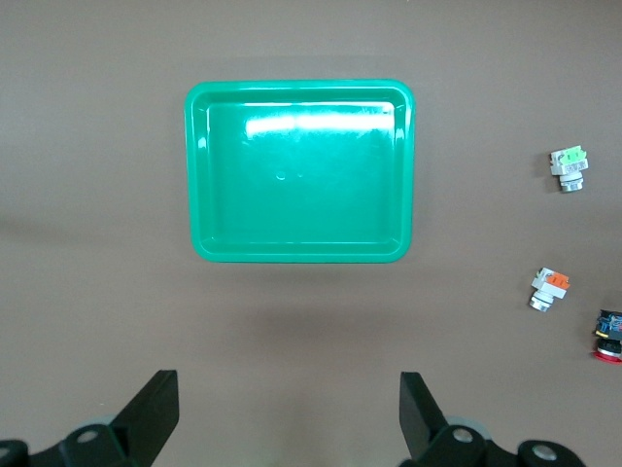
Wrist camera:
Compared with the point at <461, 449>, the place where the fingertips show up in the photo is higher.
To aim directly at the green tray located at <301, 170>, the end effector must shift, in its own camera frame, up.
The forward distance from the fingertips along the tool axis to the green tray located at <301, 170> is 425 millimetres.
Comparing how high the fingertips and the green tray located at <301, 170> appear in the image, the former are lower.
